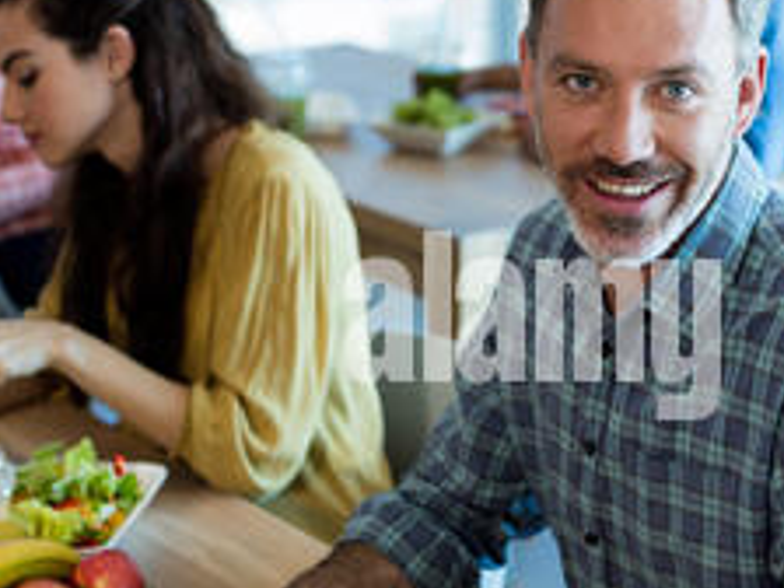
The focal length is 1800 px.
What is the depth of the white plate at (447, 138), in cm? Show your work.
Edges: (377, 133), (504, 124)
Real size ~ 23.6 cm
Apparent size = sqrt((504 - 377)**2 + (133 - 124)**2) = 127 px
Distance = focal length * real size / apparent size = 1800 * 23.6 / 127 = 334.5 cm
